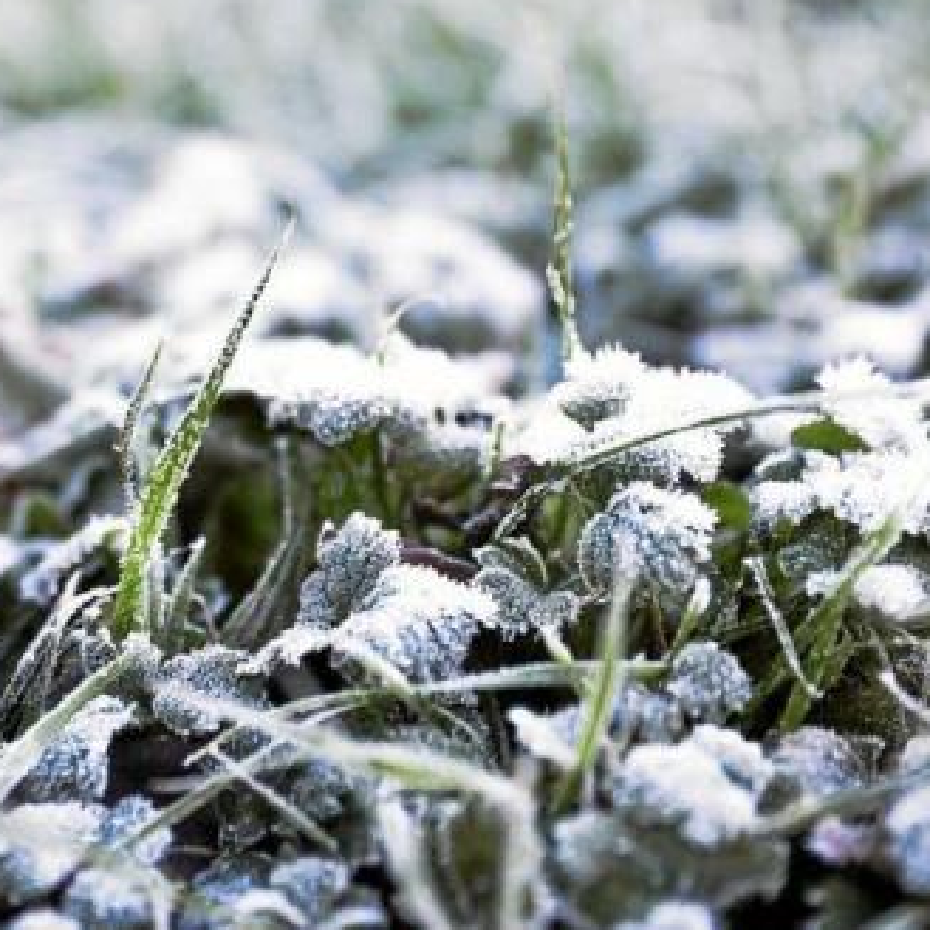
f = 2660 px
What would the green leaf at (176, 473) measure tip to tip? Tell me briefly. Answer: At full length, the green leaf at (176, 473) measures close to 2.0 in.
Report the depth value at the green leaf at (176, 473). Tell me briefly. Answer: From where the picture was taken, the green leaf at (176, 473) is about 11.7 in away.
